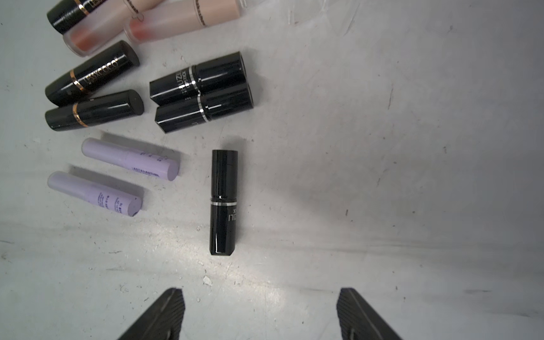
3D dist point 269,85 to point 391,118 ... 95 millimetres
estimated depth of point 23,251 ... 194 millimetres
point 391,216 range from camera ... 166 millimetres
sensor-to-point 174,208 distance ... 181 millimetres
